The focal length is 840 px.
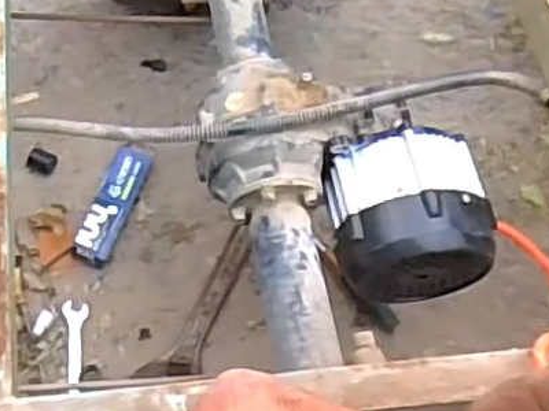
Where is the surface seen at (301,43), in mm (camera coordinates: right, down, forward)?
(34, -222, 1149)

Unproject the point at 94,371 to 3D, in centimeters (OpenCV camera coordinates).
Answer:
(-19.8, 18.1, 91.1)

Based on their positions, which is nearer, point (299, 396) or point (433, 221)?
point (299, 396)

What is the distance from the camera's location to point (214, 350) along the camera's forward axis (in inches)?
36.75

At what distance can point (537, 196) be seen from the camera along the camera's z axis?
1061mm

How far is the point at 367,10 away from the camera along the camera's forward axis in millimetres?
1197

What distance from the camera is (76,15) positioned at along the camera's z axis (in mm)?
1109

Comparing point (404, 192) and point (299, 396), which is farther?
point (404, 192)

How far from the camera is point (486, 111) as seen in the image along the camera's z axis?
114.3 centimetres

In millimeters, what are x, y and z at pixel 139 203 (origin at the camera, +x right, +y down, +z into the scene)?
(-166, -3, 1015)

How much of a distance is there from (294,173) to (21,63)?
1.575 ft

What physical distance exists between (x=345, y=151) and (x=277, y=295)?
14.9 cm

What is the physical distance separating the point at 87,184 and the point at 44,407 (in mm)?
495

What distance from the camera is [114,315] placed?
0.949 metres

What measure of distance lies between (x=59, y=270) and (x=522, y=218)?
0.547m

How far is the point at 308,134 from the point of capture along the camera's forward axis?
0.765 m

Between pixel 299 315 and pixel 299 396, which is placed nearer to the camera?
pixel 299 396

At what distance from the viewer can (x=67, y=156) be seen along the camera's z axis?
1.018 m

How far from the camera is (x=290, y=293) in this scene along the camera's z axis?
28.40 inches

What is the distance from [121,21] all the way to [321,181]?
1.585 feet

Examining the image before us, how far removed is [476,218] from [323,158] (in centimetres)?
14.0
